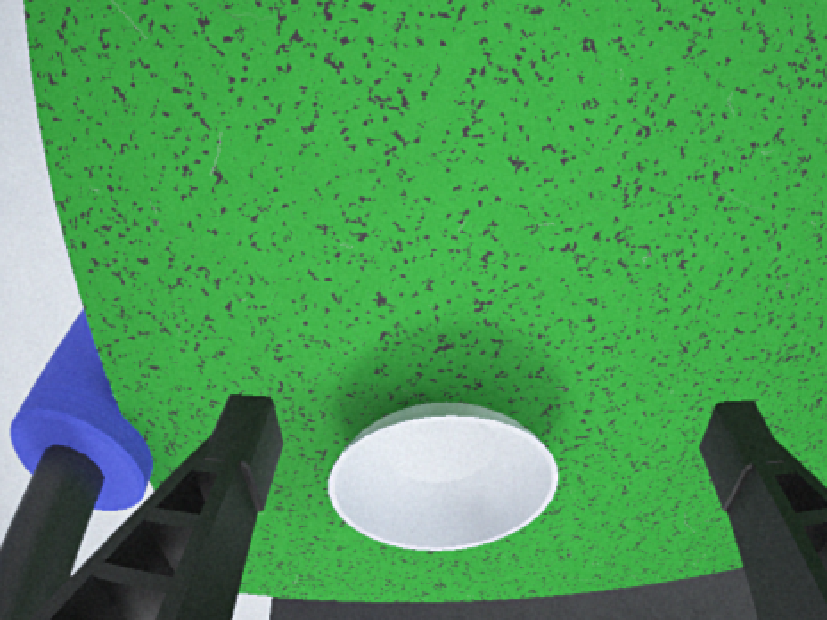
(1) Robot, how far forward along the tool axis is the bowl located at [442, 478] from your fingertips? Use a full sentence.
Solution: The forward offset of the bowl from the gripper's fingertips along the gripper's axis is 12.6 centimeters.
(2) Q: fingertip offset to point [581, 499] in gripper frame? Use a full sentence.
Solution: Along the gripper's own axes, point [581, 499] is offset from the fingertips by 6.7 centimeters to the right, 20.7 centimeters down and 14.0 centimeters forward.
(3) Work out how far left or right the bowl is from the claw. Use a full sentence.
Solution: The side-to-side move that centers the gripper on the bowl is 1.9 centimeters to the left.
